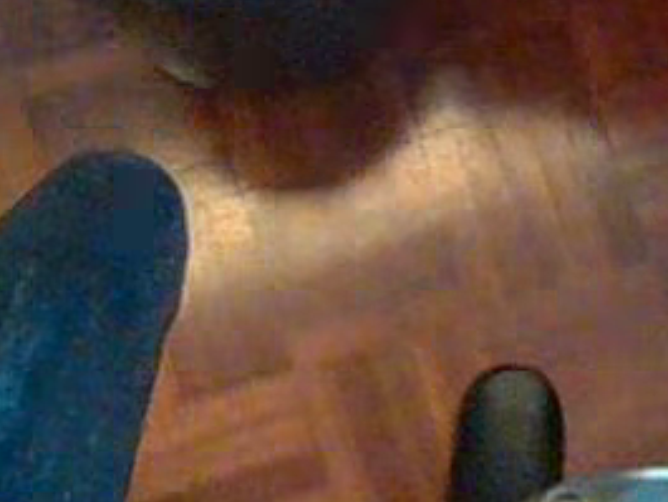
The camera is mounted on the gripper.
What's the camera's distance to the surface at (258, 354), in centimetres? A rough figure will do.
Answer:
65 cm.
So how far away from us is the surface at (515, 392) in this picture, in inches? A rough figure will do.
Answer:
24 in.
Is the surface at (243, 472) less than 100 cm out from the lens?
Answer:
Yes.
